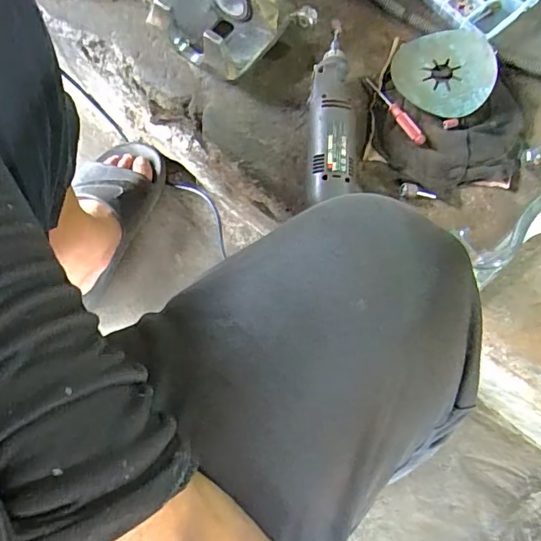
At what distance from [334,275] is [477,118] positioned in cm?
37.6

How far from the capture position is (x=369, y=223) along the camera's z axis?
0.827 ft

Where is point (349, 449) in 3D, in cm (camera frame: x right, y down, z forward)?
(3.7, 8.5, 23.1)

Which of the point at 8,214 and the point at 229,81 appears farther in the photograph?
the point at 229,81

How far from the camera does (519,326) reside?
47.6cm

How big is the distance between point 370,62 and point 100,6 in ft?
1.080

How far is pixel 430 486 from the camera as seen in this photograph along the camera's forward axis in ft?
2.132

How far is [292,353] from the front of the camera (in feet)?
0.753

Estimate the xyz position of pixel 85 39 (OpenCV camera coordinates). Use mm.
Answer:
(-218, -273, 576)

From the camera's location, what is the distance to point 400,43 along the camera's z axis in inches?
21.71

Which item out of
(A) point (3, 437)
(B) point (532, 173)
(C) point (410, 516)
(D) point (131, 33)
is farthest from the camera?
(C) point (410, 516)

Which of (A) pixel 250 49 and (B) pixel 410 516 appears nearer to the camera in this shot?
(A) pixel 250 49

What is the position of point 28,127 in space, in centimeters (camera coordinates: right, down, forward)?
(-18.6, -11.0, 37.6)

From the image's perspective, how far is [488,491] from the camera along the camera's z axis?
0.652m

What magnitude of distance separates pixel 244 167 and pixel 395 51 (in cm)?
21.7

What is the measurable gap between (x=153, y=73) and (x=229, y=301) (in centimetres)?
40.5

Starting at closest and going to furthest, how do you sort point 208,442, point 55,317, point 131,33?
point 55,317, point 208,442, point 131,33

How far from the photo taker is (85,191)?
0.675 m

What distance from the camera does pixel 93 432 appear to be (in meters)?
0.168

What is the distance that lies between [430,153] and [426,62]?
4.29 inches

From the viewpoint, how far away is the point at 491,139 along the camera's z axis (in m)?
0.516

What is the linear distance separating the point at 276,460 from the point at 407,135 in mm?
395
